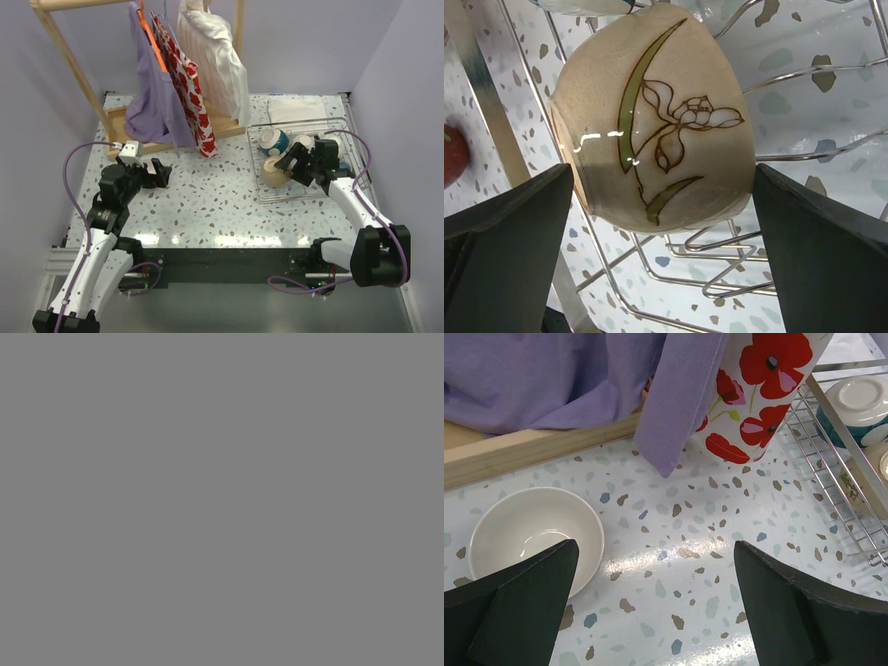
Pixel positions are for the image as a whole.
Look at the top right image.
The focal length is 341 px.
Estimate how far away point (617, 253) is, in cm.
35.6
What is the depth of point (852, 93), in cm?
18.0
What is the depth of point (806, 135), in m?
0.20
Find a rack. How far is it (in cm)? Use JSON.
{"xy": [509, 143], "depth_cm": 20.3}
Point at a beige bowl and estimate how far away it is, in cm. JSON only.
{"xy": [657, 122], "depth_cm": 12.2}
